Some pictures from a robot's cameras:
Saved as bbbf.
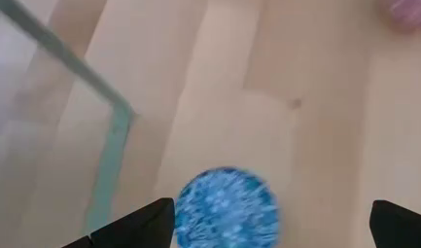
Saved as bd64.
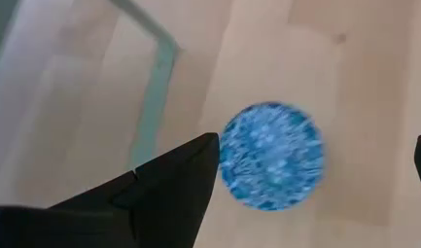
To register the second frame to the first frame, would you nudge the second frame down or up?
down
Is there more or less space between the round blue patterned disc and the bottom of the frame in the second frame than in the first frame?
more
